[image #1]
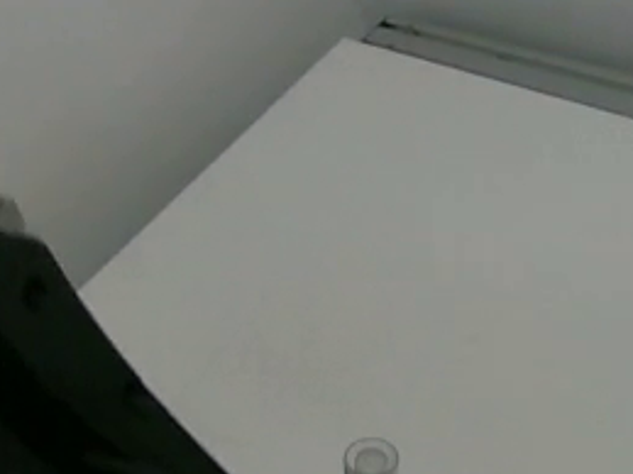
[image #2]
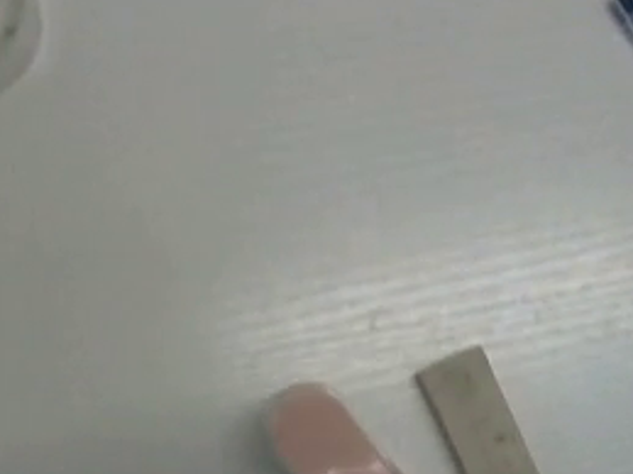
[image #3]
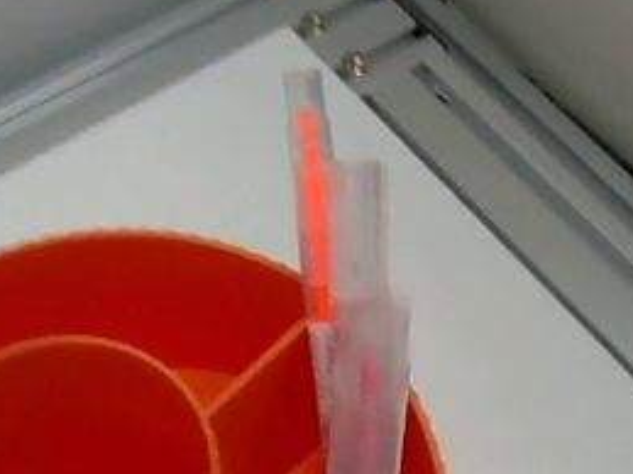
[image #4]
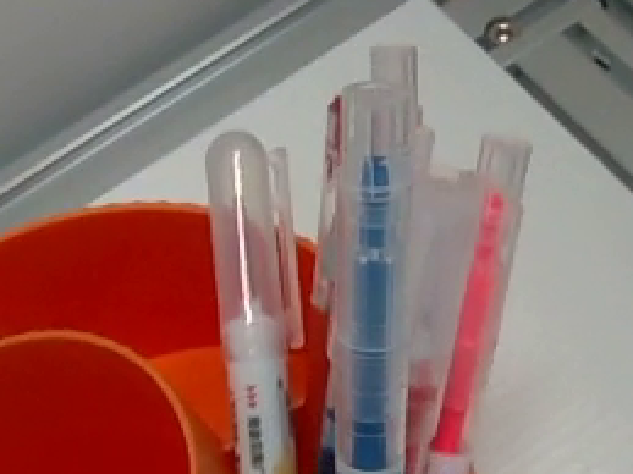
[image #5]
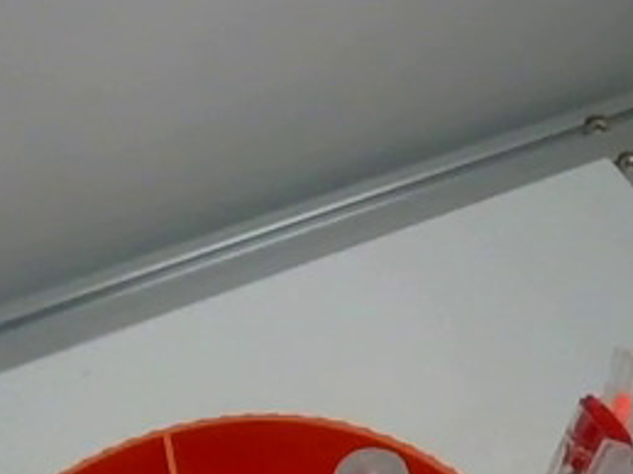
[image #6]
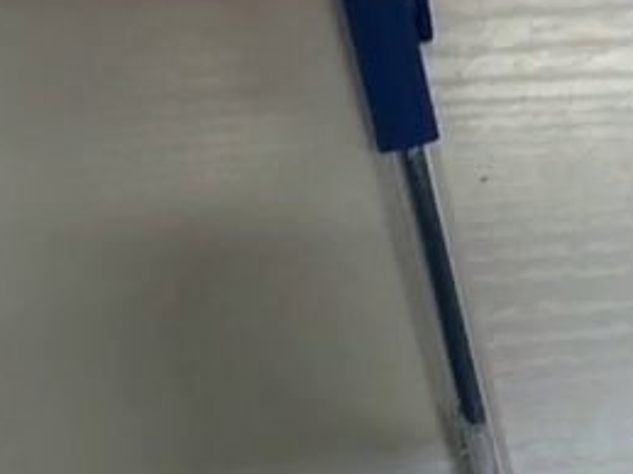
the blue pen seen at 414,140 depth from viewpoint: 16 cm
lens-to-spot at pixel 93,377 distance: 17 cm
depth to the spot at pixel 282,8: 16 cm
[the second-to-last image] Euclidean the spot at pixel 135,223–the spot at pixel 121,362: 8 cm
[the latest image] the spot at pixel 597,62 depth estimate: 16 cm
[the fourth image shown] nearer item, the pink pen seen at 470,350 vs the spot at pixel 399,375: the spot at pixel 399,375
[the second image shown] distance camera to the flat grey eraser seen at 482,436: 28 cm
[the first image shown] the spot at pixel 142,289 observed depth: 80 cm
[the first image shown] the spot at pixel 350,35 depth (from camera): 106 cm
